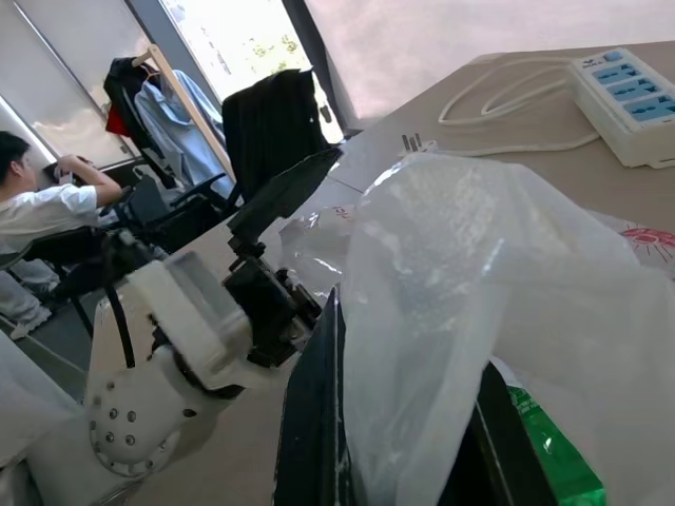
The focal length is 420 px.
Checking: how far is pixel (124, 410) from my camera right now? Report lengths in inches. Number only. 8.4
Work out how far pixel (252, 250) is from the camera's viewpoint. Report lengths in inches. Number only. 8.8
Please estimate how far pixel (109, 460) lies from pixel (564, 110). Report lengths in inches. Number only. 21.5
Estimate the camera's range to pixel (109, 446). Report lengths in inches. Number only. 8.5
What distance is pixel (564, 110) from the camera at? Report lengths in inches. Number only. 18.9
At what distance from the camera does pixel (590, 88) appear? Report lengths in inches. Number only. 16.1
